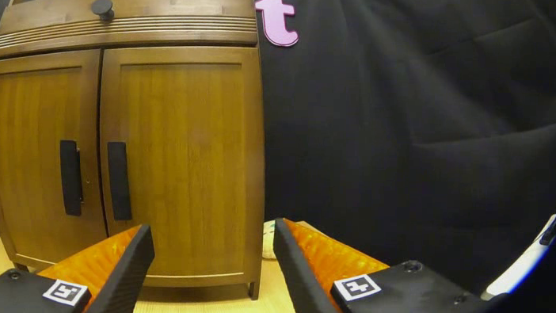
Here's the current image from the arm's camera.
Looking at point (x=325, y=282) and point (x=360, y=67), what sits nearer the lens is point (x=325, y=282).
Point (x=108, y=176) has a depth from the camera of 35.5 cm.
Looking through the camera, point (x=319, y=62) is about 111.1 cm away.
